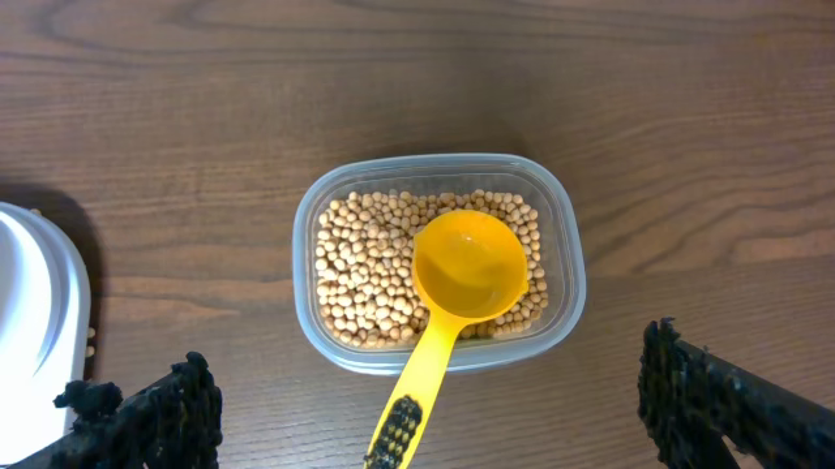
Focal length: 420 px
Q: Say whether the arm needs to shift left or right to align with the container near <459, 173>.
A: The side of the gripper that the container near <459, 173> is on is the right.
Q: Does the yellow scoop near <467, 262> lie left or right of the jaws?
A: To center on the yellow scoop near <467, 262>, the arm must translate right.
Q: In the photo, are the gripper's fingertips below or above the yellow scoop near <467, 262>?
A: The gripper's fingertips appear below the yellow scoop near <467, 262> in the photo.
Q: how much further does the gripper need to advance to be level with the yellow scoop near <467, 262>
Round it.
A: The approach depth from the fingertips to the yellow scoop near <467, 262> is about 0.15 m.
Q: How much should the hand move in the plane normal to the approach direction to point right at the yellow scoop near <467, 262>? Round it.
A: To line the gripper up with the yellow scoop near <467, 262> in its own frame, it should move 0.03 m to the right and 0.05 m down.
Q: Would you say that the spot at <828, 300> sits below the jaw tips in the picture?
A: No.
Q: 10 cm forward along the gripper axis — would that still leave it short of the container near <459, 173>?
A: yes
